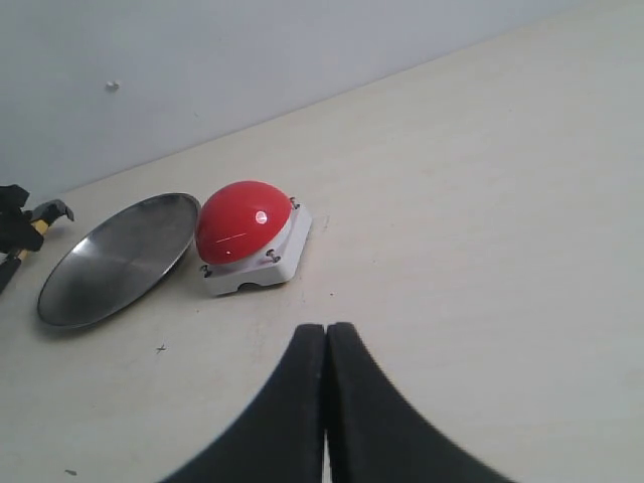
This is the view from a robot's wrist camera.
Question: delta depth the plate at (116,264) vs the button at (242,223)? Answer in centimetres. Answer in JSON.
Answer: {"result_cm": 16.9}

Question: Depth ordering question: the spot at (144,160) in front of the spot at (529,458) relative to the camera? Answer in JSON.
Answer: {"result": false}

Question: How much distance separates the camera from the spot at (548,325)? Answer in centimetres. Answer in JSON.
Answer: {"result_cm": 29.3}

Question: The spot at (414,372) is how far from the button at (242,223)? Answer in centimetres. Answer in JSON.
Answer: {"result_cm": 18.3}

Question: Estimate depth: the spot at (517,122). Answer in centimetres. Answer in JSON.
Answer: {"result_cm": 46.0}

Question: Could you figure out which of the spot at (574,104) and the spot at (414,372) is farther away? Answer in JSON.
Answer: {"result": "spot at (574,104)"}

Question: Please estimate how far the spot at (517,122) lies from the plate at (116,264). Answer in centimetres. Answer in JSON.
Answer: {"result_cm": 45.5}

